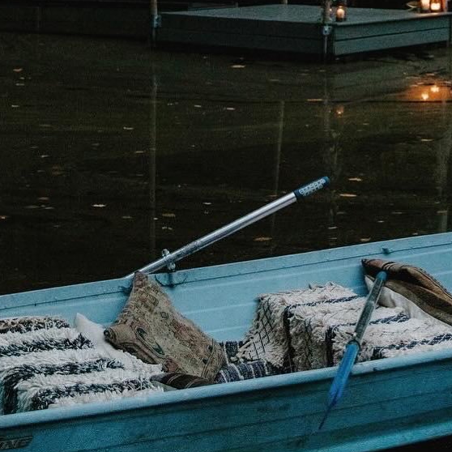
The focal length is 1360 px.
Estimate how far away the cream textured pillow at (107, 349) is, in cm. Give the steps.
Opposite edges: (75, 316), (159, 375)
Physical size ≈ 38.1 cm
Size in the image = √((159 - 75)² + (375 - 316)²) = 103 px
Distance from the camera = focal length · physical size / size in the image = 1360 · 38.1 / 103 = 503.1 cm
